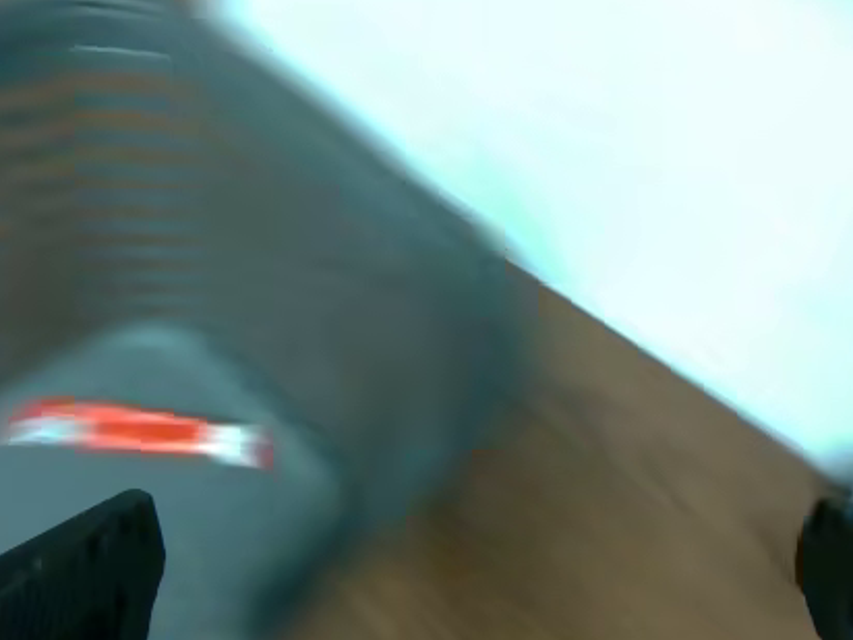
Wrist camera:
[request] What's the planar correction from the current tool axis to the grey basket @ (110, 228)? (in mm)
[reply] left by 232; down by 78
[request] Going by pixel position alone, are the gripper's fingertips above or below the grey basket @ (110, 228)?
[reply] below
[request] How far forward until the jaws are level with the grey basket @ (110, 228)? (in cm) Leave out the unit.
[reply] 32.7
